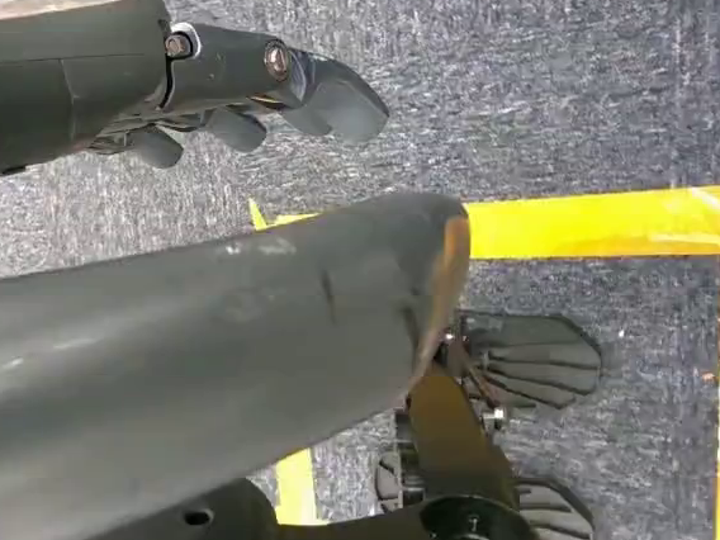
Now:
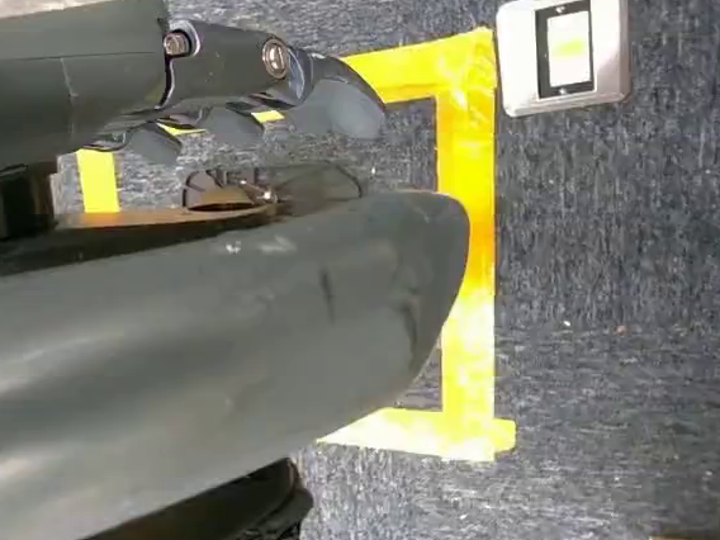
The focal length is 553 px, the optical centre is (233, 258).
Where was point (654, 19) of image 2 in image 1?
out of view
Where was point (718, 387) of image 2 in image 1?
out of view
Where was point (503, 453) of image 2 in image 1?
out of view
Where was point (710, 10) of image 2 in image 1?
out of view
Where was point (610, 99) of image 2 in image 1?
out of view
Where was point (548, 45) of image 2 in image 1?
out of view
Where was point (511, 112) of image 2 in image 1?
out of view
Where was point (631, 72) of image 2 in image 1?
out of view
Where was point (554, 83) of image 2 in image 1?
out of view
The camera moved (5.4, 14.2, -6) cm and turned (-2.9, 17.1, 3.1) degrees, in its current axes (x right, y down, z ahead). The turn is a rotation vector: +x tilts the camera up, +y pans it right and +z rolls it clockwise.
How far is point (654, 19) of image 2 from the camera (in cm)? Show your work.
Same point in image 1: out of view, so can't triangulate
Estimated depth ≈ 57.1 cm
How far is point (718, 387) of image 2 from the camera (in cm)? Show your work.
Same point in image 1: out of view, so can't triangulate
Estimated depth ≈ 61.1 cm
